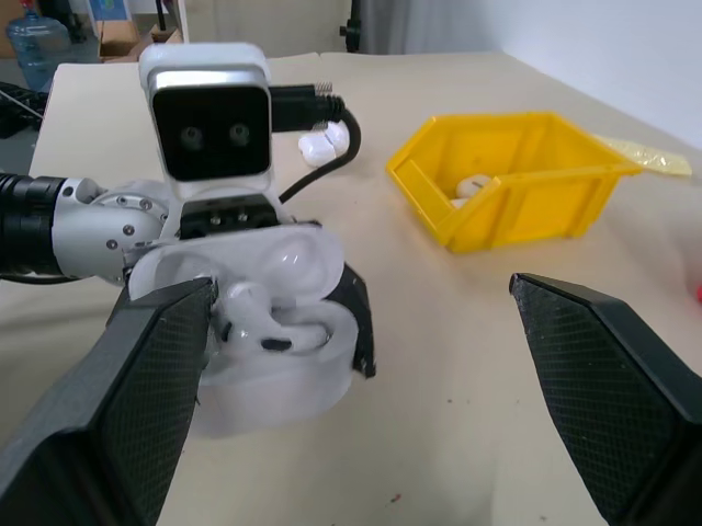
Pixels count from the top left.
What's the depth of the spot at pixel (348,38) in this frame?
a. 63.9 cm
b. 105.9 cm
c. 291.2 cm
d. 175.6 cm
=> b
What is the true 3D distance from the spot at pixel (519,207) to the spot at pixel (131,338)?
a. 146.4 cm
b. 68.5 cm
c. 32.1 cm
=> c
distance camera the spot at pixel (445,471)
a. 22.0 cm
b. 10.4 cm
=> a
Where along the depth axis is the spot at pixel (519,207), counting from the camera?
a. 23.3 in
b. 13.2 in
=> b
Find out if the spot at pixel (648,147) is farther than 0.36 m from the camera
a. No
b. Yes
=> b
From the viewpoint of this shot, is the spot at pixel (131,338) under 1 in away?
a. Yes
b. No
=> b
